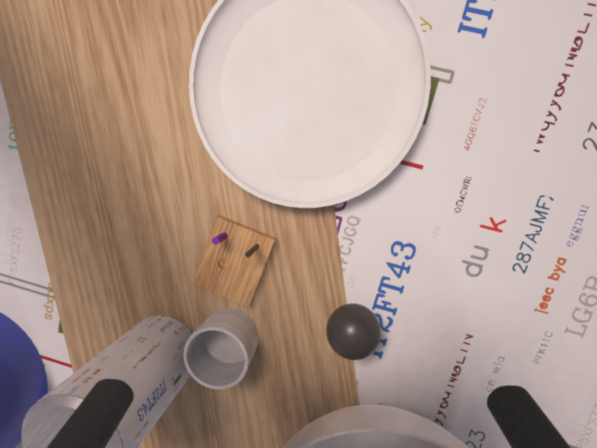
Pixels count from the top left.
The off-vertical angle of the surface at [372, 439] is 90 degrees.
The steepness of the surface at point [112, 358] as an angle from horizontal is 90 degrees.
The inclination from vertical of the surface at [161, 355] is 0 degrees.
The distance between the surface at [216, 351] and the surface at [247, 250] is 0.097 m.
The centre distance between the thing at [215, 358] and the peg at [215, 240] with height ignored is 0.091 m.
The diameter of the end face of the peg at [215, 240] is 0.006 m.
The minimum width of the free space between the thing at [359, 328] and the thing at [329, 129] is 0.079 m.
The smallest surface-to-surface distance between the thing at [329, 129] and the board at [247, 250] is 0.030 m.
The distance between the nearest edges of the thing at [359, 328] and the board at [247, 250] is 0.064 m.
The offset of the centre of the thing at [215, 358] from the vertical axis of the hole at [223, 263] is 0.068 m.
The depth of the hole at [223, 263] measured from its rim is 0.003 m.
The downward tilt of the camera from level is 78 degrees.
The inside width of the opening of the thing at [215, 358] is 0.047 m.
